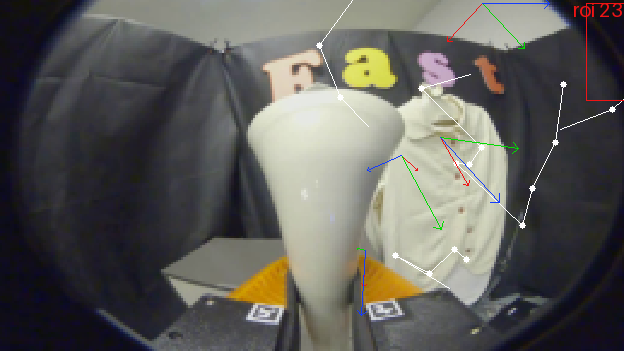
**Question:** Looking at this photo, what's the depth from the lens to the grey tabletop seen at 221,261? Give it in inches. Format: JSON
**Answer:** {"estimate_in": 17.4}

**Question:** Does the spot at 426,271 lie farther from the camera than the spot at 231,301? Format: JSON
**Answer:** {"estimate": true}

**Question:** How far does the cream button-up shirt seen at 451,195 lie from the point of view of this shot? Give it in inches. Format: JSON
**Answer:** {"estimate_in": 15.9}

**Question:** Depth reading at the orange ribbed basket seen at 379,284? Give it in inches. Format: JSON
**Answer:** {"estimate_in": 3.6}

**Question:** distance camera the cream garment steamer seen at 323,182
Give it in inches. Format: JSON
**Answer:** {"estimate_in": 3.6}

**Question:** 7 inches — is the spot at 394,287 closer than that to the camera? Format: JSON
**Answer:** {"estimate": true}

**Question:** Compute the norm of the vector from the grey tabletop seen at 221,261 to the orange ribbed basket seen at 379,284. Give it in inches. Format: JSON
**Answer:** {"estimate_in": 18.8}

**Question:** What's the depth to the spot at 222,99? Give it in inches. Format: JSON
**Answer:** {"estimate_in": 28.1}

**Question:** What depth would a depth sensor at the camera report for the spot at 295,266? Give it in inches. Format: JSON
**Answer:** {"estimate_in": 4.0}

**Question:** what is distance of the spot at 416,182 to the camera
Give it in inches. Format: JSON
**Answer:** {"estimate_in": 16.6}

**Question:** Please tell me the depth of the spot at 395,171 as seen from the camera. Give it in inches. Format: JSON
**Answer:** {"estimate_in": 17.0}

